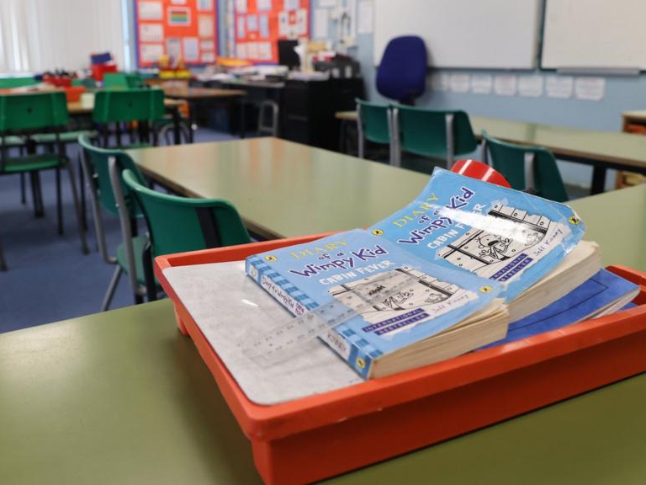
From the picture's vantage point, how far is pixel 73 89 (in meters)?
3.87

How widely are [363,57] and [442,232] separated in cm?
622

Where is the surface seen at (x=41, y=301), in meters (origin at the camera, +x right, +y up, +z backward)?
(-1.29, -0.27, -2.69)

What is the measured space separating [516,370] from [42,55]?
842 cm

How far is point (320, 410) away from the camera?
46cm

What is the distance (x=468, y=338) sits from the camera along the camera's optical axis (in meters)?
0.55

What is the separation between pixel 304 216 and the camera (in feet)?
4.58

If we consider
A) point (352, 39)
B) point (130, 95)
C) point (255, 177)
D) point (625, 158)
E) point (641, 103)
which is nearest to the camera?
point (255, 177)

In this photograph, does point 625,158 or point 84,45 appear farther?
point 84,45

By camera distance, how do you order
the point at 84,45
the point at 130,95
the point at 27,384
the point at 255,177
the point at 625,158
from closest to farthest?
the point at 27,384
the point at 255,177
the point at 625,158
the point at 130,95
the point at 84,45

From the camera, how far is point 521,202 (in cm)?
69

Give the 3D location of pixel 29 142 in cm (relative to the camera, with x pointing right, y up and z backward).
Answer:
(-183, 62, -366)

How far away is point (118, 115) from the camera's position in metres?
3.48

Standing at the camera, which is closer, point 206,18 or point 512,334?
point 512,334

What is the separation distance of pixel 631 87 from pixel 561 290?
440cm

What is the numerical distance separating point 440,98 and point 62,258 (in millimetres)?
3986

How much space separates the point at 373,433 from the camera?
1.69ft

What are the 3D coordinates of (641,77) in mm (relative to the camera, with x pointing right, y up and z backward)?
(2193, 1137, -4363)

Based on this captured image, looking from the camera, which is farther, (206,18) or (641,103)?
(206,18)

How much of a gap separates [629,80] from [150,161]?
146 inches

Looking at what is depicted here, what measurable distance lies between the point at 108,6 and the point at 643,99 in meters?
6.64

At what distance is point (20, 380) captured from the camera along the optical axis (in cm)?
64

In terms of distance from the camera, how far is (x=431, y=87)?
236 inches
